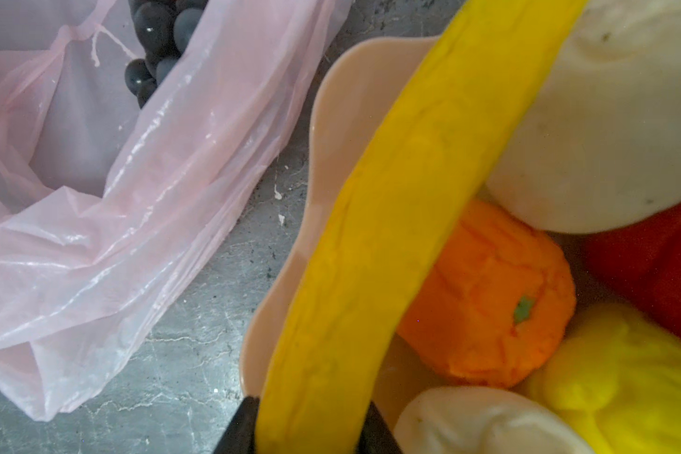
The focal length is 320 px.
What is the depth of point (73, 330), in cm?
13.3
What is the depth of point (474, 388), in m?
0.105
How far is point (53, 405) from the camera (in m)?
0.137
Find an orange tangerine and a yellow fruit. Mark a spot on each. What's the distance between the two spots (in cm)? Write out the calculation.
Orange tangerine: pixel (493, 301), depth ≈ 9.9 cm
Yellow fruit: pixel (660, 399), depth ≈ 9.7 cm
Offset in the image plane ≈ 5.7 cm
Depth offset = 9.9 − 9.7 = 0.2 cm
Total distance = √(offset in the image plane² + depth offset²) = √(5.7² + 0.2²) = 5.7 cm
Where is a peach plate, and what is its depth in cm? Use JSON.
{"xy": [347, 111], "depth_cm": 10.6}
